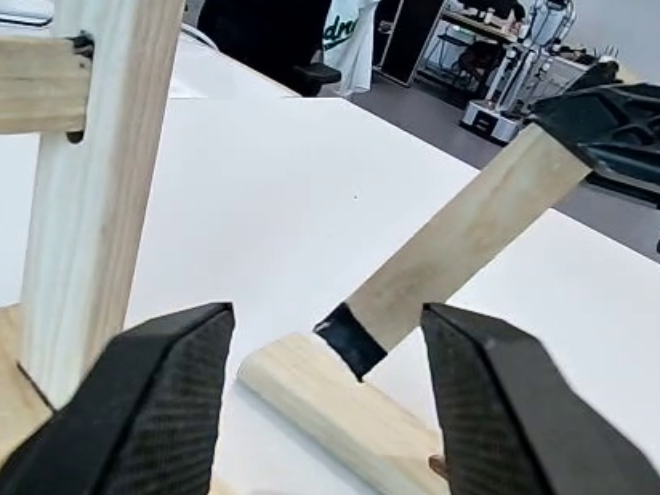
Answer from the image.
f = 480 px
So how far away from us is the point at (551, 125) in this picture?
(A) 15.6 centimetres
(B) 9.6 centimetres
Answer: A
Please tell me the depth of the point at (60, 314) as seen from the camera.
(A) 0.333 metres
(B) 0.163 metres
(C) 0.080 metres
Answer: B
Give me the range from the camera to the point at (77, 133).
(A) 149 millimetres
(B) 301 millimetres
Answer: A
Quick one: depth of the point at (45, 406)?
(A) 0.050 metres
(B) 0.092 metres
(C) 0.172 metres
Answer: C
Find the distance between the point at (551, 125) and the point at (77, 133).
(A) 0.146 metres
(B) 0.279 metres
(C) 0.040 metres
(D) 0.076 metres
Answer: A
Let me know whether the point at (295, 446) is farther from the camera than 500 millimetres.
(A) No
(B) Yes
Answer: A
